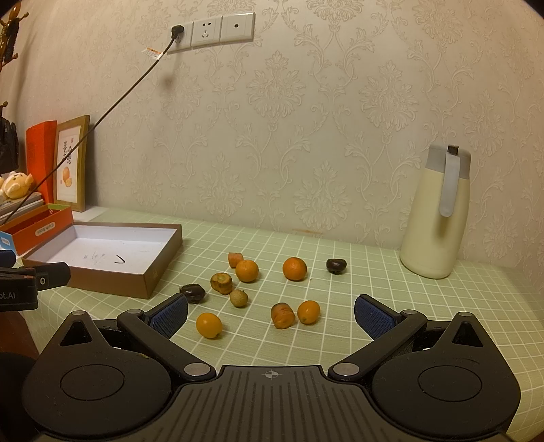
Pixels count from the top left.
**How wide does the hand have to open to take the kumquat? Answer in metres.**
0.035 meters

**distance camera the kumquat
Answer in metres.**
0.298 meters

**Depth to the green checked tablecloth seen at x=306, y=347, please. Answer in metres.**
0.301 meters

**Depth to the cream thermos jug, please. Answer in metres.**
0.422 meters

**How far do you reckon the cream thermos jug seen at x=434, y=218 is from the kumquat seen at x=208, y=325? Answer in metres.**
0.435 meters

